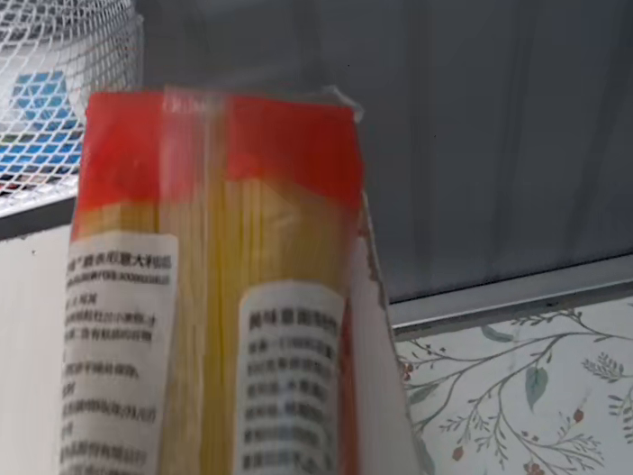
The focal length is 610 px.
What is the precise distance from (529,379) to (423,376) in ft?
0.246

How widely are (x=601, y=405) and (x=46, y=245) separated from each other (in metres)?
0.428

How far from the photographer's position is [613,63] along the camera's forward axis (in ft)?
1.307

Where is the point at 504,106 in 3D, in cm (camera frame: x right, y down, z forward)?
(10.8, -7.4, 40.8)

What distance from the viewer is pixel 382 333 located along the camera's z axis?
0.502 feet

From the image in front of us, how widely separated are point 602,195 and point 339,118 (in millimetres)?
368

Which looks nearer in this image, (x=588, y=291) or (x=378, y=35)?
(x=378, y=35)

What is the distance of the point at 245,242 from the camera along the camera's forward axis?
5.75 inches

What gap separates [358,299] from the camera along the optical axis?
0.151 meters

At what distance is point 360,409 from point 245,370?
0.026 meters

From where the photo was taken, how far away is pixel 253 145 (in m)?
0.161

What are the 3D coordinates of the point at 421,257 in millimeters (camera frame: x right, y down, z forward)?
(78, 16, 524)

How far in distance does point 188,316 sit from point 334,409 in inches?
1.46

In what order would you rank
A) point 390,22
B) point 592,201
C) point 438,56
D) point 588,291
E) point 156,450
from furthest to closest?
point 588,291
point 592,201
point 438,56
point 390,22
point 156,450

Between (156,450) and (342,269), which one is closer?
(156,450)

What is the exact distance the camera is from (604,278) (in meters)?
0.548

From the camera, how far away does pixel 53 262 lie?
0.194 m

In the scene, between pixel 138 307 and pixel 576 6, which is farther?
pixel 576 6

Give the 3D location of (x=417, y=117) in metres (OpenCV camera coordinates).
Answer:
(0.057, -0.069, 0.400)

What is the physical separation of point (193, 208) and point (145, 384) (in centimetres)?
4.4

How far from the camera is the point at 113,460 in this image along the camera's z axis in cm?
11.9

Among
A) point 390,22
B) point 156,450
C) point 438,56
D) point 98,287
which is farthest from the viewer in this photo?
point 438,56

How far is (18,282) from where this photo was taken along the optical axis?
7.55 inches
